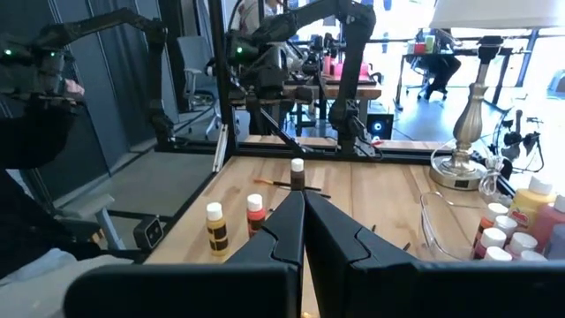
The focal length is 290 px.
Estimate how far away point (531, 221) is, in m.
0.419
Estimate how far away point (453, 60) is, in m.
3.771
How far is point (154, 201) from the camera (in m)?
2.180
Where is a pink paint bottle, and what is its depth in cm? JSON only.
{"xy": [550, 217], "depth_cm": 38.0}
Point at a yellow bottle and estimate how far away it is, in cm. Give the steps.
Location: (532, 197)
Edges: (514, 219), (547, 182)
Span in pixels = √((547 - 514)² + (219 - 182)²) = 50 px
True span ≈ 7.0 cm
Depth = focal length · true span / span in pixels = 290 · 7.0 / 50 = 40.6 cm
